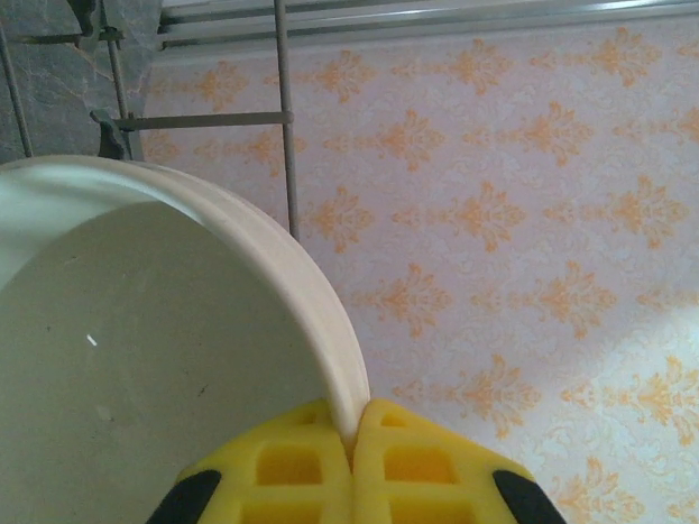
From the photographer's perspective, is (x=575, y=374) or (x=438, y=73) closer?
(x=575, y=374)

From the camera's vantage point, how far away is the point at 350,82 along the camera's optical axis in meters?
0.41

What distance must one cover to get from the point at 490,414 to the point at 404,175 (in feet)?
0.67

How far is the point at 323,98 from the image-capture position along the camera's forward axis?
16.12 inches

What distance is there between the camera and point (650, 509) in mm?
296

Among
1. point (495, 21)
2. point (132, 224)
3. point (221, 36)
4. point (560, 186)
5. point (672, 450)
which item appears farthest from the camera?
point (221, 36)

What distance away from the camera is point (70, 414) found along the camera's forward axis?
12.9 cm

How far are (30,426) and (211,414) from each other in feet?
0.16

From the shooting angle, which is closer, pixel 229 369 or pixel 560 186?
pixel 229 369

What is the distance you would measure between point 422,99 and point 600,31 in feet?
0.56

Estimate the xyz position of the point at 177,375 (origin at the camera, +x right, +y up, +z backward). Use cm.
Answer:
(-5.1, -3.4, -13.1)

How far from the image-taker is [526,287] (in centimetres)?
34.3

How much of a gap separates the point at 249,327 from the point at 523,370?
0.882 feet

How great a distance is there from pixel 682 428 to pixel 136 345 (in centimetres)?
35.7

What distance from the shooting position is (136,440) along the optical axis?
5.23 inches

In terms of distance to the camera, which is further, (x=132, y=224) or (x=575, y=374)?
(x=575, y=374)

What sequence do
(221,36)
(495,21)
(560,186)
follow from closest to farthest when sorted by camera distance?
(560,186), (495,21), (221,36)

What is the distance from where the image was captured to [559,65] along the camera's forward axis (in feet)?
1.25

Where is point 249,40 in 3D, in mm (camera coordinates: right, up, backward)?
(-97, 215, -423)

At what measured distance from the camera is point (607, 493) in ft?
0.99

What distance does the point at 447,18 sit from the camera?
1.276ft

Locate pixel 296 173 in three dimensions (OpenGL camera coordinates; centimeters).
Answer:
(-4.7, 8.0, -39.5)

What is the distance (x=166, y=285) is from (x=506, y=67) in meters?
0.38
